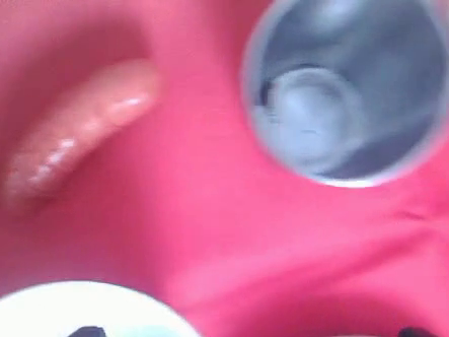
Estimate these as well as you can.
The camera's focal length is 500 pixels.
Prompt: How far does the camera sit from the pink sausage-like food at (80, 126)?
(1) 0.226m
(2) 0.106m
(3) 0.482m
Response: 1

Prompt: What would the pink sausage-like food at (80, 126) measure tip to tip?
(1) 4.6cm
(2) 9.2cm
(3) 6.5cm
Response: 2

